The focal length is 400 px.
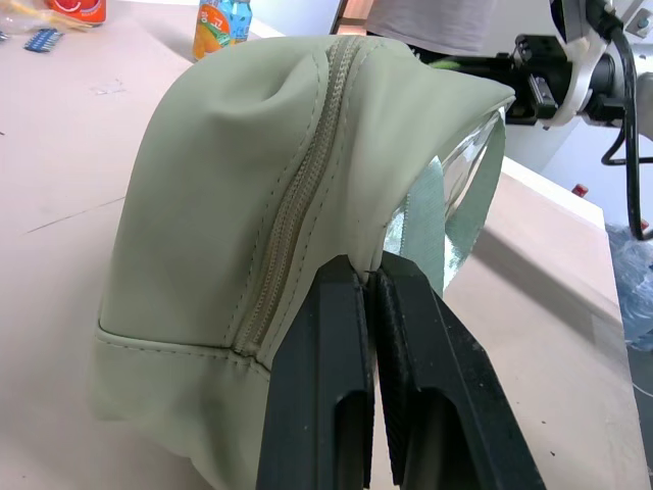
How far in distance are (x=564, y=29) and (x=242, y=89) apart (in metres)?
0.286

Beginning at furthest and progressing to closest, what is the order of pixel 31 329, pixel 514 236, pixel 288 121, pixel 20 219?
1. pixel 514 236
2. pixel 20 219
3. pixel 31 329
4. pixel 288 121

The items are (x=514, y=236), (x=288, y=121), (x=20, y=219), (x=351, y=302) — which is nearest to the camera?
(x=351, y=302)

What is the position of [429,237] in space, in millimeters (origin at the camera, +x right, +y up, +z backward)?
(32, 2, -125)

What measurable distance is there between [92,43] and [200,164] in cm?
45.4

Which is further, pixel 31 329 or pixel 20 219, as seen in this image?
pixel 20 219

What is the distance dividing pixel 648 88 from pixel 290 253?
1.077ft

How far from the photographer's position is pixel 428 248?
12.7 cm

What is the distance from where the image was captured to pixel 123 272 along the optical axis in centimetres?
11.8

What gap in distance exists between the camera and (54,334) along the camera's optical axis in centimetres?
18.4

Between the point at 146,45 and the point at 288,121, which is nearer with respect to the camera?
the point at 288,121

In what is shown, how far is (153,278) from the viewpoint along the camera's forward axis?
118 mm

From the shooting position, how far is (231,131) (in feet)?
0.344

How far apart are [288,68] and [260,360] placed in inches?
3.31

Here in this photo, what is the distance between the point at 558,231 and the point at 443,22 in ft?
2.427

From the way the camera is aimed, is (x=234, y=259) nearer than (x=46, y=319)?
Yes

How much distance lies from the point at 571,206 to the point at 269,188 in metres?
0.638

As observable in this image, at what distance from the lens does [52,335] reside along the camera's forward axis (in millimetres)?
184

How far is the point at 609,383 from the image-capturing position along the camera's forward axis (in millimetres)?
310

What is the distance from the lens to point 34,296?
0.195 meters

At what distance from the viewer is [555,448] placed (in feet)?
0.793

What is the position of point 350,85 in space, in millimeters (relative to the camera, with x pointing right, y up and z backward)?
(6, 42, -104)

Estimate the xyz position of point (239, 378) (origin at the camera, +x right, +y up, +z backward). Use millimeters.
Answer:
(-27, -40, -121)
